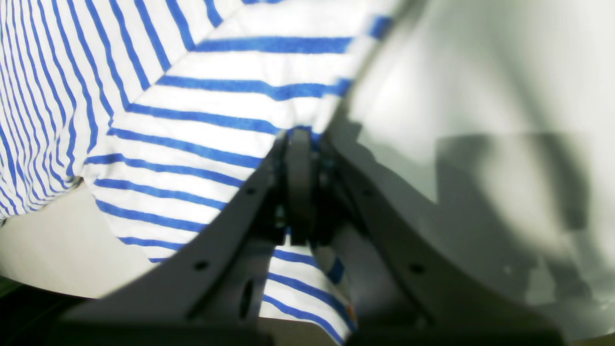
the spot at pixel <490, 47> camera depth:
9 cm
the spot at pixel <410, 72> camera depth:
10 cm
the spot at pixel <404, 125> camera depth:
11 cm
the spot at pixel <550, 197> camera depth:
9 cm
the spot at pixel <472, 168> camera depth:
10 cm
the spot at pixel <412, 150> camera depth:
11 cm
